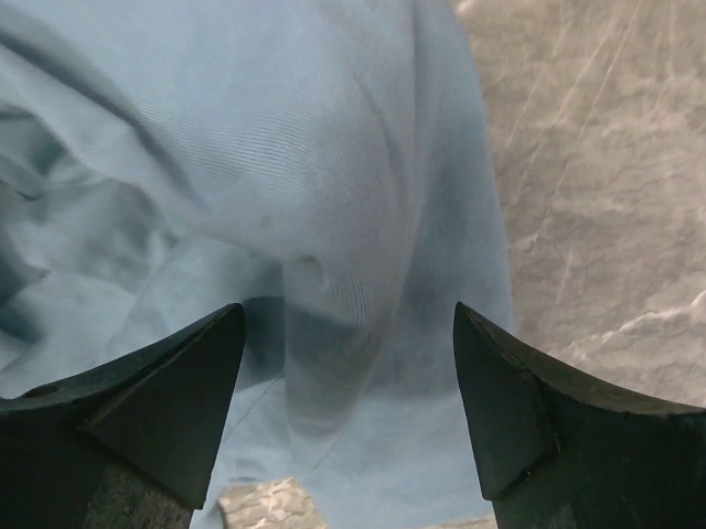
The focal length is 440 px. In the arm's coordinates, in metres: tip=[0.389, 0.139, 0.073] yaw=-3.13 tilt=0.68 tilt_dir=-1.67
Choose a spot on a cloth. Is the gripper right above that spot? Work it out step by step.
Cloth: at (280, 157)
Where the gripper would land: (346, 316)
Offset right in the picture: about -0.019 m
Offset up in the picture: about 0.052 m
Picture right, in the arm's axes = (cos(yaw), sin(yaw)) = (cos(-3.13), sin(-3.13)) = (-1.000, -0.012)
Picture up, in the arm's axes = (-sin(yaw), cos(yaw)) = (0.012, -1.000)
Move = offset right * picture right + offset up * picture up = -0.019 * (-1.000, -0.012) + 0.052 * (0.012, -1.000) = (0.020, -0.052) m
Target = tip + move = (0.389, 0.139) + (0.020, -0.052) = (0.409, 0.087) m
Length of the move = sqrt(0.020^2 + (-0.052)^2) = 0.056 m
Lined up (within 0.02 m)? 0.056 >= 0.02, so no
